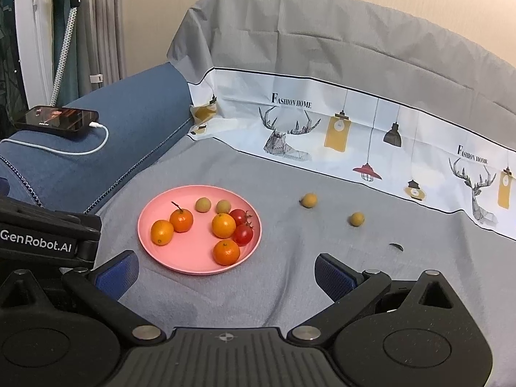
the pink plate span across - 0.197 m
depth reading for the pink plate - 0.403 m
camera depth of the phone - 0.381 m
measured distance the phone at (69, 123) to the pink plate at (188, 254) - 0.288 m
